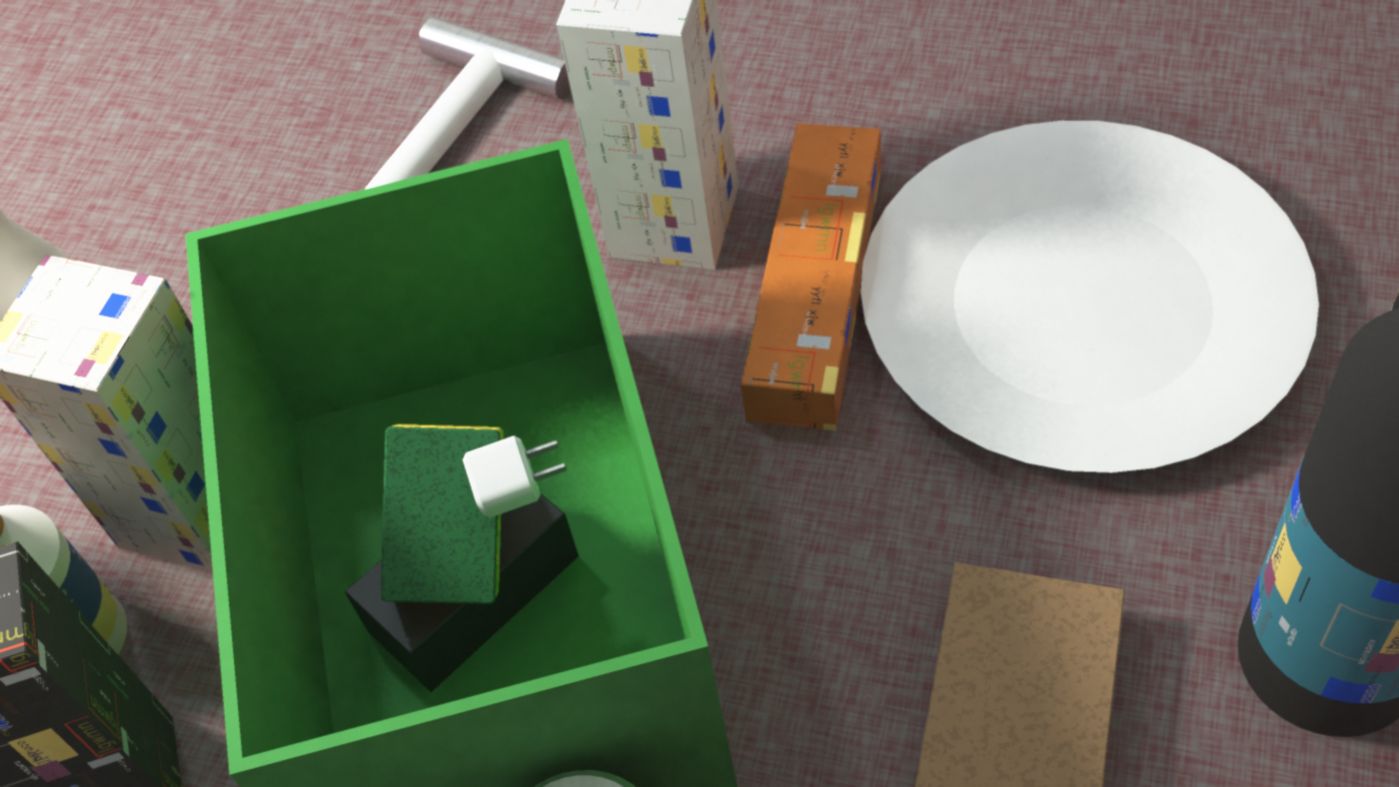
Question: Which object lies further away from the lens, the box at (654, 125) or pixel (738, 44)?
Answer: pixel (738, 44)

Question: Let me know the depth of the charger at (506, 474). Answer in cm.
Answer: 78.6 cm

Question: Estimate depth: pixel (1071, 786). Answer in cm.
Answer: 77.5 cm

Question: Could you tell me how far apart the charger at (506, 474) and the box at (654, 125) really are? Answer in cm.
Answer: 23.6 cm

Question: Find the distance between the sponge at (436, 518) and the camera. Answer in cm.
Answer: 81.0 cm

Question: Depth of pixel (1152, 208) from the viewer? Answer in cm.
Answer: 99.4 cm

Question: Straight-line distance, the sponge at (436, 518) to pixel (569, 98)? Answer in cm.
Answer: 39.6 cm

